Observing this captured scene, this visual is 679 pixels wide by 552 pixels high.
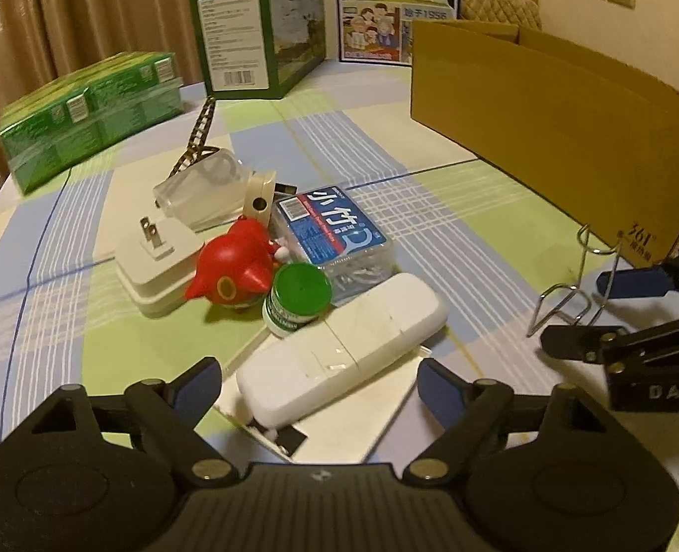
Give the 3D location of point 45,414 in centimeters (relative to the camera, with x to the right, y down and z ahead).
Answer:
(-7.1, 3.5, 6.5)

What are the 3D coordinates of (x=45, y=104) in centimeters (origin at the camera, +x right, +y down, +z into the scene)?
(-36.4, -21.6, 31.7)

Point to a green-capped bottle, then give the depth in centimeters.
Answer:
(298, 300), 18.2 centimeters

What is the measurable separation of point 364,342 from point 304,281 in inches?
1.69

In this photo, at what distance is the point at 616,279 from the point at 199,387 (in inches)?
9.58

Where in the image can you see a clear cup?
[202,195]

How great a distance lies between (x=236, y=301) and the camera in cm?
20.2

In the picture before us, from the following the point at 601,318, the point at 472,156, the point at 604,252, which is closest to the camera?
the point at 601,318

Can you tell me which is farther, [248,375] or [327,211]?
[327,211]

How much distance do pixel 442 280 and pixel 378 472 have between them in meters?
0.190

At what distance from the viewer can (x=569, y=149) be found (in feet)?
0.838

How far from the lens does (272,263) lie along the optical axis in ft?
0.715

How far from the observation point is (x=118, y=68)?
0.388 m

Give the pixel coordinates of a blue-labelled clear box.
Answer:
(331,235)

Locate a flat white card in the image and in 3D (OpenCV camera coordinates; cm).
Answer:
(361,414), at (1.1, 6.6, 17.0)

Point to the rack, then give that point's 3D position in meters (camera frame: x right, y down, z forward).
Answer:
(569, 295), at (0.162, 0.014, 0.224)

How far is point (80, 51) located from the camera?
0.910m

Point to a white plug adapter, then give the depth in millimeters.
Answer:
(157, 260), 217 millimeters

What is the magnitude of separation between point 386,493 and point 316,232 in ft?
0.608

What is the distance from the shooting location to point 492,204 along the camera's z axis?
300mm

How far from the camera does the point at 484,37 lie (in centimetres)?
27.2

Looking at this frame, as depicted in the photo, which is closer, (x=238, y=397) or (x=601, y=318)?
(x=238, y=397)

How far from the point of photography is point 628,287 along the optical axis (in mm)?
184
